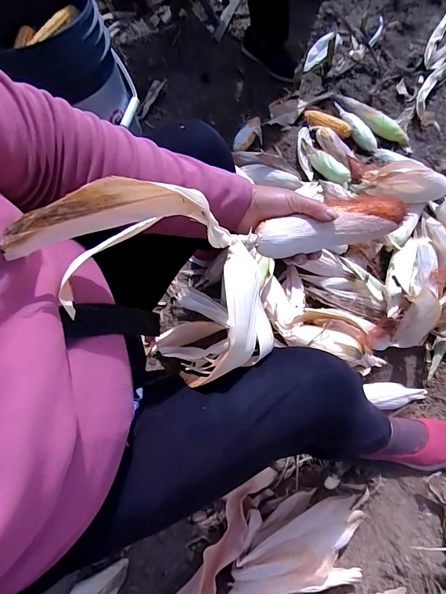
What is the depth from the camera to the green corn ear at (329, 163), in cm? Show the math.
Edge pixels: (301, 144), (350, 180)
Actual size across the view ≈ 17.7 cm
Apparent size = √((350 − 301)² + (180 − 144)²) = 61 px
Focal length ≈ 330 px
Depth = focal length × actual size ÷ apparent size = 330 × 17.7 ÷ 61 = 95.8 cm
